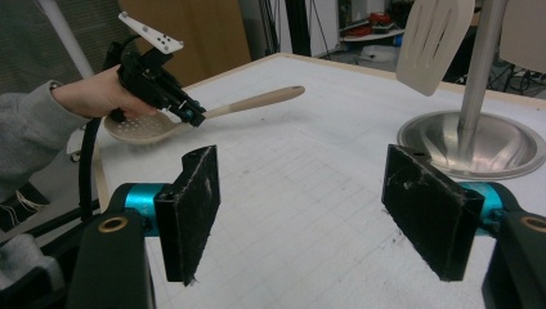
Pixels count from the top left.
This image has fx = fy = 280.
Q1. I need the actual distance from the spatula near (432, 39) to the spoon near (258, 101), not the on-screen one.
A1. Estimated: 0.266 m.

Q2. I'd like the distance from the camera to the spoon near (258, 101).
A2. Looks like 0.459 m.

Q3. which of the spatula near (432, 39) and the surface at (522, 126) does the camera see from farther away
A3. I think the surface at (522, 126).

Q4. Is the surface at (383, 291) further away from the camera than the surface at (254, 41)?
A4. no

